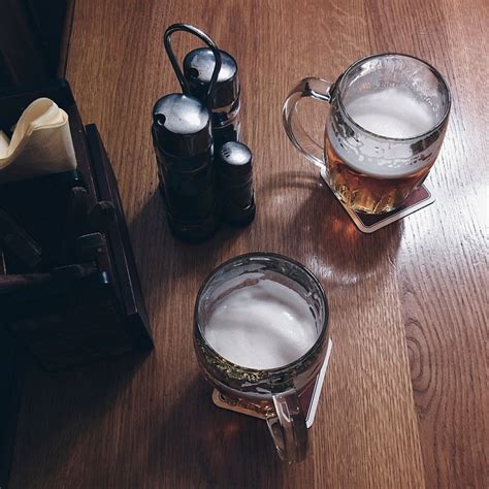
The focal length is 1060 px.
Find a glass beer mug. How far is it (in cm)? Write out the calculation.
Pixel: (264, 339)
Edge pixels: (248, 255), (287, 461)
Size in pixels = sqrt((287 - 248)^2 + (461 - 255)^2) = 210 px
True size: about 15.0 cm
Depth = focal length * true size / size in pixels = 1060 * 15.0 / 210 = 75.7 cm
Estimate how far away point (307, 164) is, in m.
0.916
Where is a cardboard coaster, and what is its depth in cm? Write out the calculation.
Pixel: (303, 396)
Edge pixels: (218, 406), (322, 387)
Size in pixels = sqrt((322 - 218)^2 + (406 - 387)^2) = 106 px
True size: about 8.0 cm
Depth = focal length * true size / size in pixels = 1060 * 8.0 / 106 = 80.0 cm
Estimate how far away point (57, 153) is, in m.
0.774
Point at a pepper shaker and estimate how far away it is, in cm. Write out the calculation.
Pixel: (235, 183)
Edge pixels: (231, 141), (238, 225)
Size in pixels = sqrt((238 - 231)^2 + (225 - 141)^2) = 84 px
True size: about 6.6 cm
Depth = focal length * true size / size in pixels = 1060 * 6.6 / 84 = 83.3 cm
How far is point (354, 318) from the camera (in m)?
0.840
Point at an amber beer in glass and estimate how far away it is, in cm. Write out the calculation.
Pixel: (375, 128)
Edge pixels: (331, 188), (424, 62)
Size in pixels = sqrt((424 - 331)^2 + (188 - 62)^2) = 157 px
True size: about 12.4 cm
Depth = focal length * true size / size in pixels = 1060 * 12.4 / 157 = 83.7 cm
